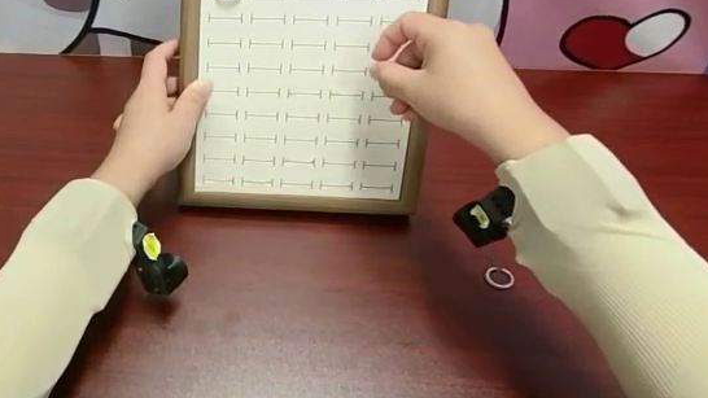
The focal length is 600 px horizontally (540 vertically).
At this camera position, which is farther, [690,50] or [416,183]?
[690,50]

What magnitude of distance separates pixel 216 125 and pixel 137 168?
96mm

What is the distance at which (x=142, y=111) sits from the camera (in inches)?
16.30

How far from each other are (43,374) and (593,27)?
65.5 cm

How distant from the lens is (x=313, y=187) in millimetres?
508

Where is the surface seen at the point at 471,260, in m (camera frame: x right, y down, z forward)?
(0.089, 0.054, 0.527)

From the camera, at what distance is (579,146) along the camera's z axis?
35.9 centimetres

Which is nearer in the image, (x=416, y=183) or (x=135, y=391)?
(x=135, y=391)

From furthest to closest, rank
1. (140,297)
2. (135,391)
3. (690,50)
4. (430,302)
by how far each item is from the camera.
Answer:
(690,50)
(430,302)
(140,297)
(135,391)

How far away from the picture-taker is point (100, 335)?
40.6cm

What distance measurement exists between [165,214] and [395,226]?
0.645ft

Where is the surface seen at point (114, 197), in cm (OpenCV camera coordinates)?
(-15.3, -0.1, 37.1)

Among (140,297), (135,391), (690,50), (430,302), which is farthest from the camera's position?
(690,50)

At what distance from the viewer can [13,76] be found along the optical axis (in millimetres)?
605

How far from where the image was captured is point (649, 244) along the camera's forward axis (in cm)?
35.3

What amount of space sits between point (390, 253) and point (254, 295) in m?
0.122

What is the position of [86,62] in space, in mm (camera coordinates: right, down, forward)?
(-306, -178, 650)

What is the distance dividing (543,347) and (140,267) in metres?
0.288

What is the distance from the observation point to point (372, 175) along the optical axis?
20.13 inches

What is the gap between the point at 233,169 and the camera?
1.607 feet

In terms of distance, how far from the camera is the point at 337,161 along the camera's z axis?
0.503m

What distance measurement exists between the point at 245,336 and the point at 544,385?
7.93 inches
